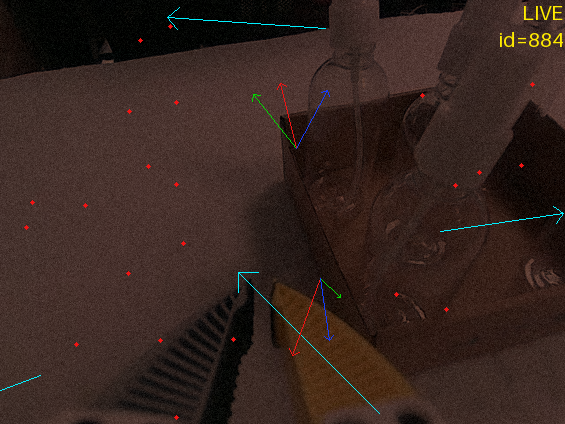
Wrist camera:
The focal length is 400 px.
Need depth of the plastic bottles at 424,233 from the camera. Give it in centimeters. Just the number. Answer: 15.7
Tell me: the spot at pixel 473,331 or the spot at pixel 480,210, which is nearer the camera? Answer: spot at pixel 480,210
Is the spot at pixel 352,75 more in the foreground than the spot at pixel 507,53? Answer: No.
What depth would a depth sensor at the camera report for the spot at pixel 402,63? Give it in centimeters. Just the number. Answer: 41.1
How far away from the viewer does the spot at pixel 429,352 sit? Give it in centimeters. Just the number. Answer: 19.0
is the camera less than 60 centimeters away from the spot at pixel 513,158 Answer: Yes.
